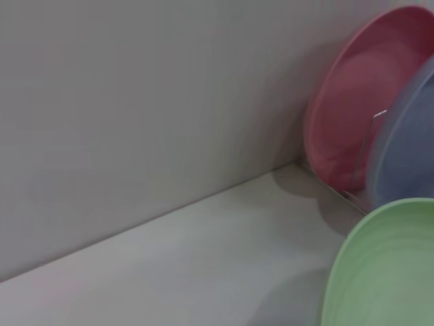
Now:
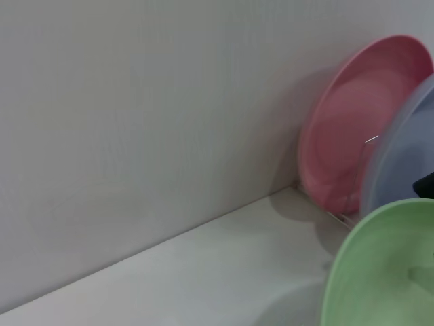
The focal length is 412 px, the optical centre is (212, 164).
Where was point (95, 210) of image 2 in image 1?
[95, 182]
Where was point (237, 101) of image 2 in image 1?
[241, 72]
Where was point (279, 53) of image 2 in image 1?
[286, 22]
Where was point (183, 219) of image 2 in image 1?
[184, 194]
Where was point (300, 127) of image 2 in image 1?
[306, 101]
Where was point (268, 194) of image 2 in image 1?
[270, 170]
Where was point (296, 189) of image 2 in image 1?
[300, 165]
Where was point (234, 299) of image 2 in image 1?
[236, 274]
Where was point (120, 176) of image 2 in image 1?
[120, 148]
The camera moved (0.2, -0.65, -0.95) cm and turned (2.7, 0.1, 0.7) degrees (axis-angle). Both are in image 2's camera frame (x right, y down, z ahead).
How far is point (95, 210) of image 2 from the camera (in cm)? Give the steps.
Match in image 1: (95, 182)
Lens distortion: small
With the camera's turn undone = (95, 182) rotated by (-2.7, -0.1, -0.7) degrees = (94, 203)
Disparity in y = 203 − 210 = -7 px, too small to triangulate
Depth ≈ 38.5 cm
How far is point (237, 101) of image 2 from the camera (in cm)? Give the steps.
Match in image 1: (241, 72)
Lens distortion: small
With the camera's turn undone = (241, 72) rotated by (-2.7, -0.1, -0.7) degrees = (239, 92)
Disparity in y = 92 − 101 = -9 px, too small to triangulate
Depth ≈ 40.1 cm
